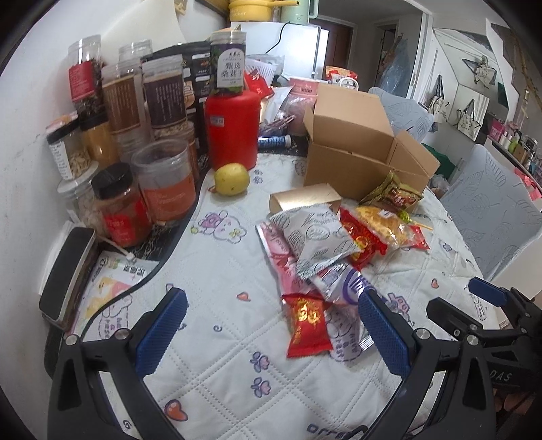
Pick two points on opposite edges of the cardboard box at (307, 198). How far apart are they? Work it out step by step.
Physical size ≈ 10.8 cm
Edges: (269, 198), (341, 198)
Apparent size = 341 − 269 = 72 px
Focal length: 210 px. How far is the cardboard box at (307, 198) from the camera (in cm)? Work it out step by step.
Distance from the camera = focal length × physical size ÷ apparent size = 210 × 10.8 ÷ 72 = 31.5 cm
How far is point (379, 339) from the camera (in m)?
0.076
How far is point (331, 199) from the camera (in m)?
0.296
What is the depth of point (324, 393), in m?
0.146
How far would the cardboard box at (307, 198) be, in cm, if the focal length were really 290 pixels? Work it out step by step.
Distance from the camera = focal length × physical size ÷ apparent size = 290 × 10.8 ÷ 72 = 43.5 cm
